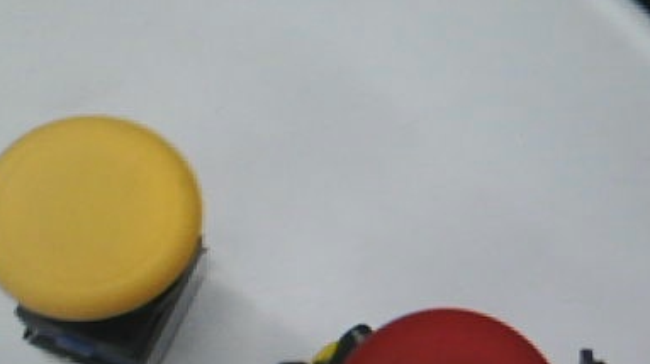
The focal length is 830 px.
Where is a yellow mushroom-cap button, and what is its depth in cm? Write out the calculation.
Position in the image: (87, 219)
Endpoints: (88, 115), (88, 320)
Size in pixels = 320 - 115 = 205 px
Real size ≈ 3.8 cm
Distance = focal length × real size / size in pixels = 830 × 3.8 / 205 = 15.4 cm
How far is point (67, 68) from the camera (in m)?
0.234
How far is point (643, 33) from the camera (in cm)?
29.1
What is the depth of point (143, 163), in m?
0.157
